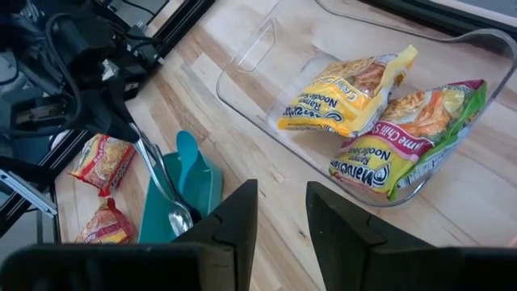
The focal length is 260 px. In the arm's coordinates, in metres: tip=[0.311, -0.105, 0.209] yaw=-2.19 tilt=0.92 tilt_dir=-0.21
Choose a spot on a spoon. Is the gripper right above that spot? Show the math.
Spoon: at (179, 218)
Going straight down, the gripper lands at: (364, 243)
Error right in the image ≈ -0.250 m
Error up in the image ≈ 0.045 m
Image right, in the arm's axes = (cos(yaw), sin(yaw)) = (cos(-2.19), sin(-2.19)) = (-0.580, -0.814)
Image up, in the arm's axes = (-sin(yaw), cos(yaw)) = (0.814, -0.580)
Move = error right * image right + error up * image up = -0.250 * (-0.580, -0.814) + 0.045 * (0.814, -0.580) = (0.182, 0.177) m
Goal = tip + move = (0.311, -0.105) + (0.182, 0.177) = (0.493, 0.072) m
Distance to move = sqrt(0.182^2 + 0.177^2) = 0.254 m
Lined up (within 0.02 m)? 0.254 >= 0.02, so no
